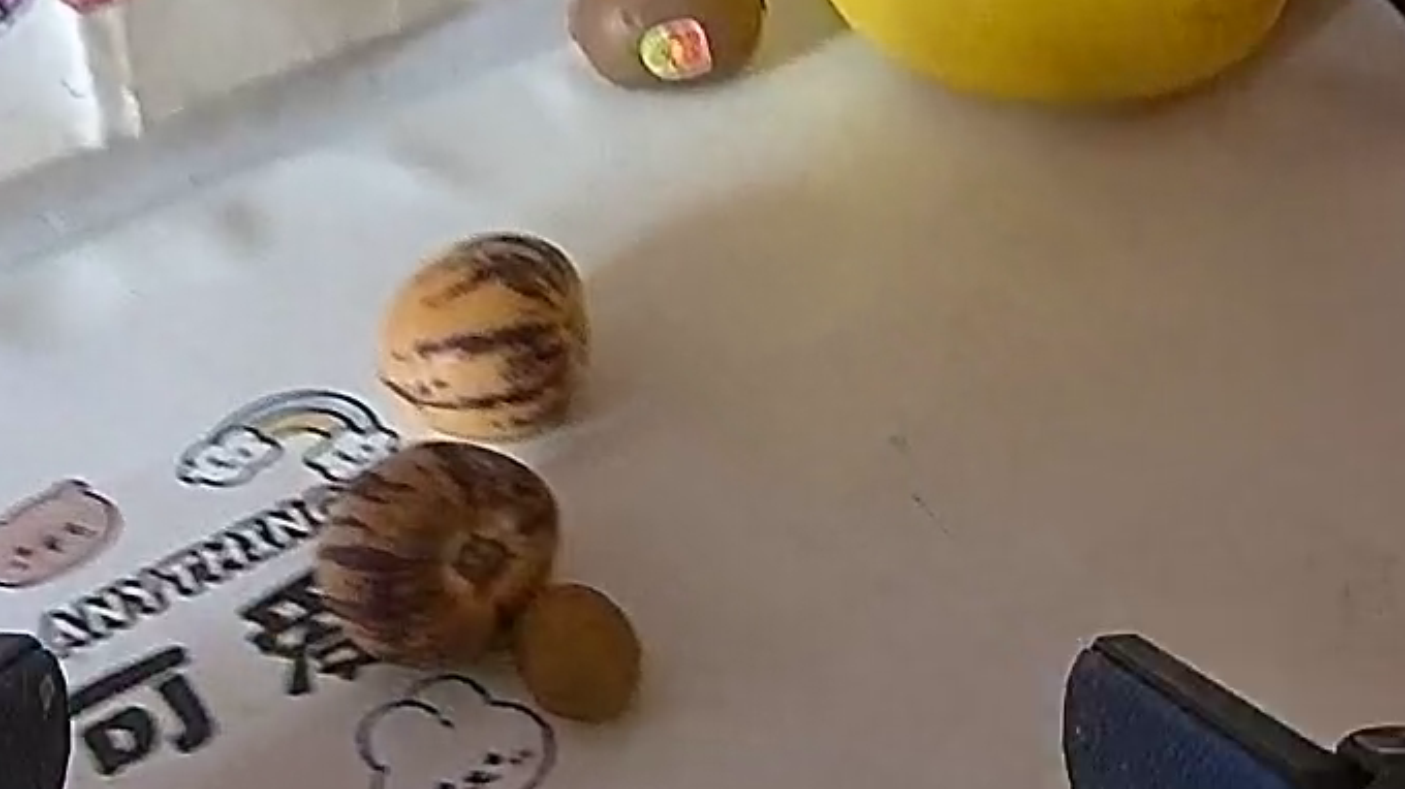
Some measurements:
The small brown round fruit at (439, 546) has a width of 4.4 cm.
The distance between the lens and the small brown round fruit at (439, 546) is 31.6 cm.
